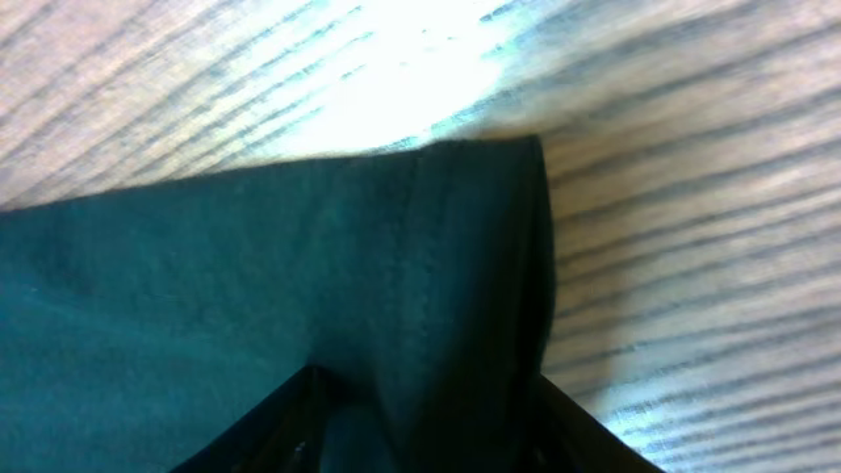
The end-effector-frame vertical offset from the gripper line to the black garment @ 358,267 comes out to 27mm up.
In this image, the black garment @ 358,267 sits on the gripper's left.
In the gripper's forward direction, the gap from the tips to the black garment @ 358,267 measures 7mm.
